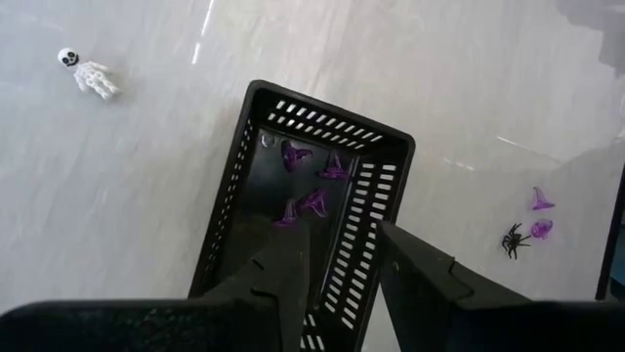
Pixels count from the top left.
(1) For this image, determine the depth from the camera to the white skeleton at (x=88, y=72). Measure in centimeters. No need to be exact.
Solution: About 19 centimeters from the camera.
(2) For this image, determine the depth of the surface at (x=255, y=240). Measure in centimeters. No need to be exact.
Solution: About 23 centimeters from the camera.
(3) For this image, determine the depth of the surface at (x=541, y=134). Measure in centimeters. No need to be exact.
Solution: About 31 centimeters from the camera.
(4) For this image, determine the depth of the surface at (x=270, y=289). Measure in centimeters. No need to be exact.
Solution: About 6 centimeters from the camera.
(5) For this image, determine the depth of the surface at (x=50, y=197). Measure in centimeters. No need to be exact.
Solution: About 19 centimeters from the camera.
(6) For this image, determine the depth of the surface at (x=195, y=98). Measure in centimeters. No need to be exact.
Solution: About 22 centimeters from the camera.
